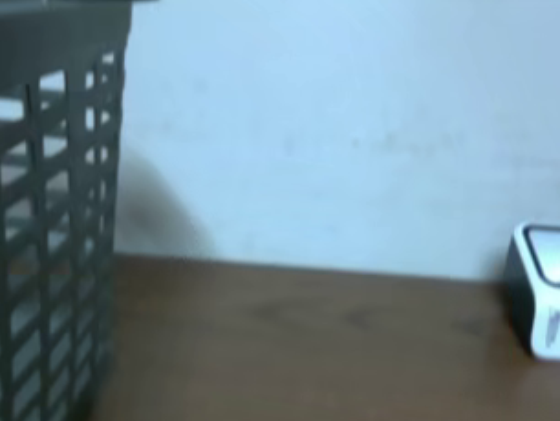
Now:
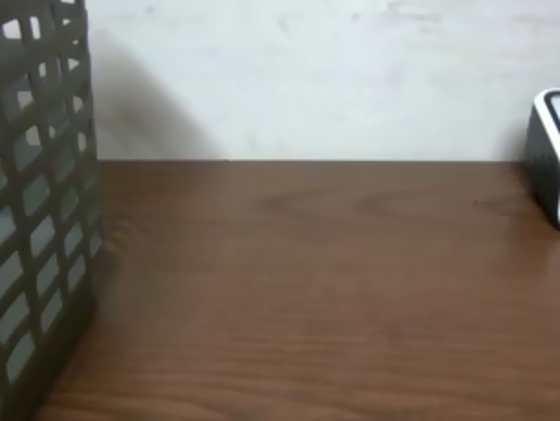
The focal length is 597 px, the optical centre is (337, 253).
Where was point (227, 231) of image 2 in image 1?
[220, 336]
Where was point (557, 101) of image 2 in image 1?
[534, 235]
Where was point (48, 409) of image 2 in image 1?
out of view
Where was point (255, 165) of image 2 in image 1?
[250, 268]
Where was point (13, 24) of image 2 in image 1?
[62, 172]
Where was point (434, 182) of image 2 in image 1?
[418, 298]
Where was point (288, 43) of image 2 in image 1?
[291, 161]
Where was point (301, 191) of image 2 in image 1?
[292, 298]
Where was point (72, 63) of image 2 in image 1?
[102, 192]
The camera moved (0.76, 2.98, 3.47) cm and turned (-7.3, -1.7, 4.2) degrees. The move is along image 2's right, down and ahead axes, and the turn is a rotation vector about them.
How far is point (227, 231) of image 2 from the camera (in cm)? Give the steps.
In image 1: (220, 336)
Lens distortion: small
With the camera's turn undone = (220, 336) rotated by (7.3, 1.7, -4.2) degrees = (243, 267)
Shift in y = 267 − 231 = 36 px
Pixels from centre = 267 − 253 = 14 px
Depth = (focal length × move down − pixels from centre × move ahead) / shift = (597 × 2.98 − 14 × 3.47) / 36 = (1779.06 − 48.58) / 36 = 1730.48 / 36 = 48.1 cm
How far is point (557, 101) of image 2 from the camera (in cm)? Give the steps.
In image 1: (534, 235)
Lens distortion: small
With the camera's turn undone = (534, 235) rotated by (7.3, 1.7, -4.2) degrees = (552, 142)
Shift in y = 142 − 101 = 41 px
Pixels from centre = 142 − 253 = -111 px
Depth = (focal length × move down − pixels from centre × move ahead) / shift = (597 × 2.98 − (-111) × 3.47) / 41 = (1779.06 − (-385.17)) / 41 = 2164.23 / 41 = 52.8 cm
